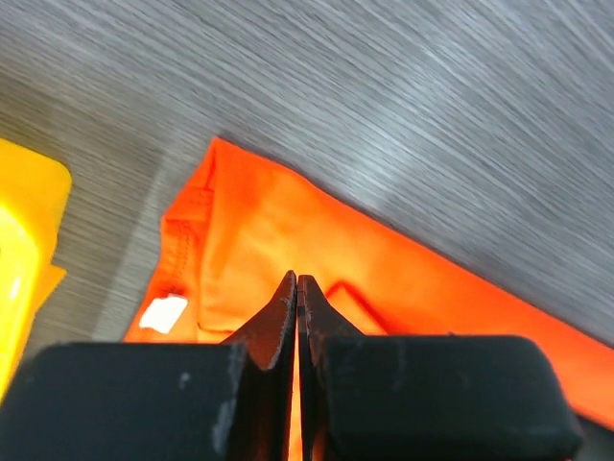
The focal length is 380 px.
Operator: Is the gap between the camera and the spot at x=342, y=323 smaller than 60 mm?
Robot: no
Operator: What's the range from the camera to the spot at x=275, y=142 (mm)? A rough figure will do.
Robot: 170 mm
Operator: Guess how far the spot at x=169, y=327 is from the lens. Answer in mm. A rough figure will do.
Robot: 206 mm
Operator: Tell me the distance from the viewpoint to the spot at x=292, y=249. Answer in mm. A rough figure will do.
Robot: 193 mm
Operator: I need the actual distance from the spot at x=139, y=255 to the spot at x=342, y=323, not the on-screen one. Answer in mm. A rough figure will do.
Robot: 137 mm
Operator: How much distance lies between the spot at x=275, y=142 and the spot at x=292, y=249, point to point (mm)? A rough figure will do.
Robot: 55 mm
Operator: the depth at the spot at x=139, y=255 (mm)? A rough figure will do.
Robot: 192 mm
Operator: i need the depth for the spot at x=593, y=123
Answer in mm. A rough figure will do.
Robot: 180 mm
